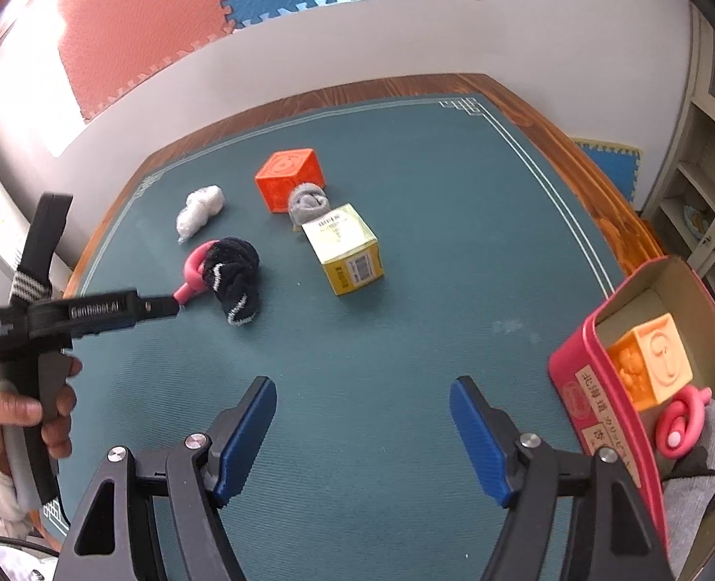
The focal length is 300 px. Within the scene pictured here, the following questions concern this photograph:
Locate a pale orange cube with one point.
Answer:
(654, 360)

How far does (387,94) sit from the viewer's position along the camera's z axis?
511mm

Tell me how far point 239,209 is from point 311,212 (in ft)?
0.557

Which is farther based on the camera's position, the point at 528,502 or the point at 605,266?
the point at 605,266

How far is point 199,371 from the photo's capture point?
23.4cm

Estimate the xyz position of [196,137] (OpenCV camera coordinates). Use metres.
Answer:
(-0.415, -0.396, 0.608)

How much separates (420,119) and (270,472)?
500 millimetres

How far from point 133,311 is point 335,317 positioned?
0.508 ft

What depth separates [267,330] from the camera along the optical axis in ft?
0.802

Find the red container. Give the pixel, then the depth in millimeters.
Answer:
(596, 408), 127 millimeters

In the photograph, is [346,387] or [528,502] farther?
[346,387]

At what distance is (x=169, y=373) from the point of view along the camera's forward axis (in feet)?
0.781

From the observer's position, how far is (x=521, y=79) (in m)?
0.564

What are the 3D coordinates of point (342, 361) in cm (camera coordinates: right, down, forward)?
(-1.1, 5.3, 21.7)

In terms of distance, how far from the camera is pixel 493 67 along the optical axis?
1.805 feet

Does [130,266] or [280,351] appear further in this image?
[130,266]

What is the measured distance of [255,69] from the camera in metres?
0.553

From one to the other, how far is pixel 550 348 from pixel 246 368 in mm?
244

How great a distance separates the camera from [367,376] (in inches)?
8.16
